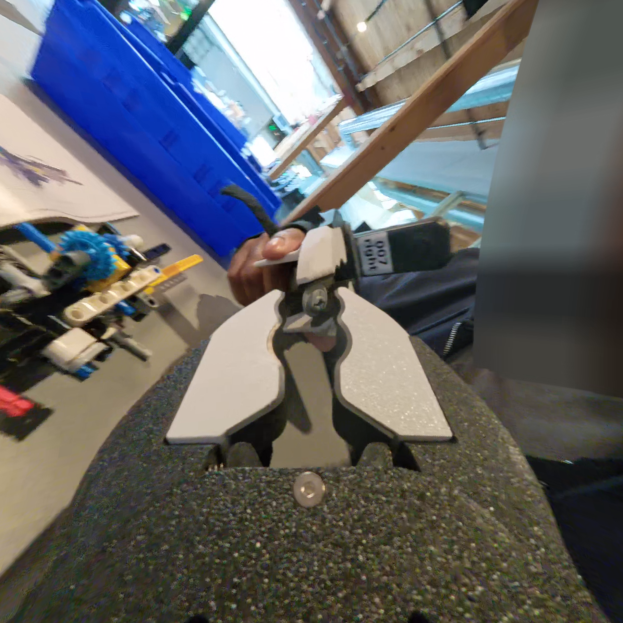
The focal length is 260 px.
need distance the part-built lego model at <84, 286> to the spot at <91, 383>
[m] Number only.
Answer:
0.050
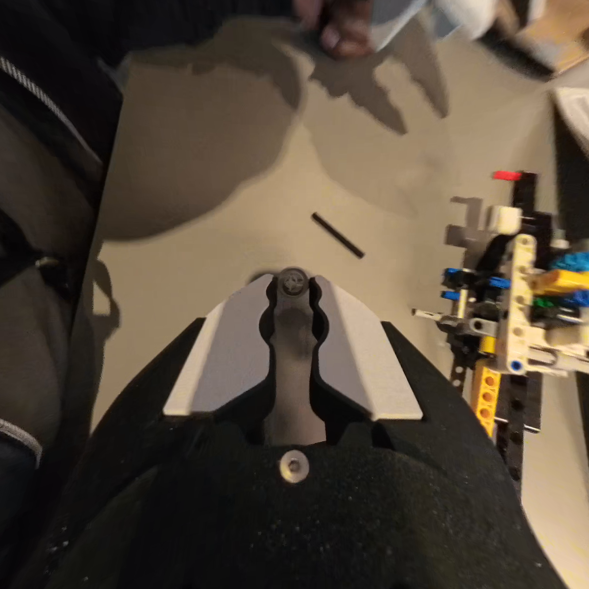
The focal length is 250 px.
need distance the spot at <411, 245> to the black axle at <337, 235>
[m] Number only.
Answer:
0.052
